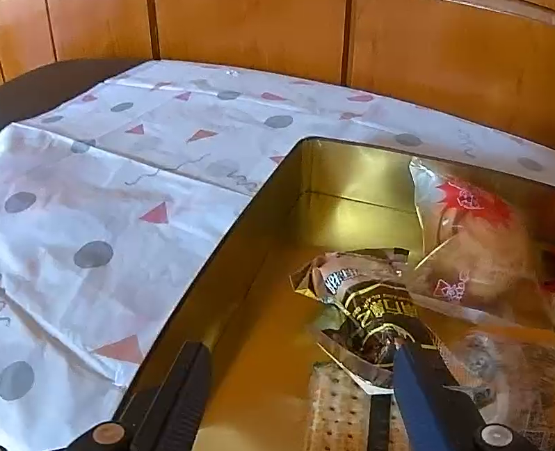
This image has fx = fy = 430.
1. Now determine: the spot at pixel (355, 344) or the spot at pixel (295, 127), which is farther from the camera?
spot at pixel (295, 127)
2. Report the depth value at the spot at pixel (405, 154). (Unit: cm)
30.2
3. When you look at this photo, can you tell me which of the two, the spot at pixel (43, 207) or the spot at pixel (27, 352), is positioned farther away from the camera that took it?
spot at pixel (43, 207)
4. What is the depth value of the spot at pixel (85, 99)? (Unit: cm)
55.7
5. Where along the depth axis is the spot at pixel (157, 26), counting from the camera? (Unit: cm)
70.1
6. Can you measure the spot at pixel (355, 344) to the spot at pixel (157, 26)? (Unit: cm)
71.2
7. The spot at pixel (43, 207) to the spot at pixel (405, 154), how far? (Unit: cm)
30.1
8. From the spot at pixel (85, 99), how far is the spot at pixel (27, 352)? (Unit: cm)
44.2
